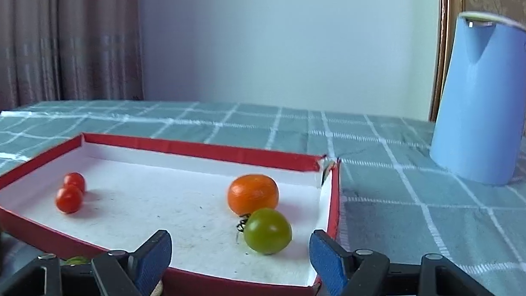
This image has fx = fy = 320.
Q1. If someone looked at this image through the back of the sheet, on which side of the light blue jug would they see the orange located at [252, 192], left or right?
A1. Right

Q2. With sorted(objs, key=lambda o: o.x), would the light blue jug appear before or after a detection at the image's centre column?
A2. After

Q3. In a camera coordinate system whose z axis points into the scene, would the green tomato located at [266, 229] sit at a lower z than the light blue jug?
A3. Yes

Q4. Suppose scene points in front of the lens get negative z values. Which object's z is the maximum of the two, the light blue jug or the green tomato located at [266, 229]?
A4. The green tomato

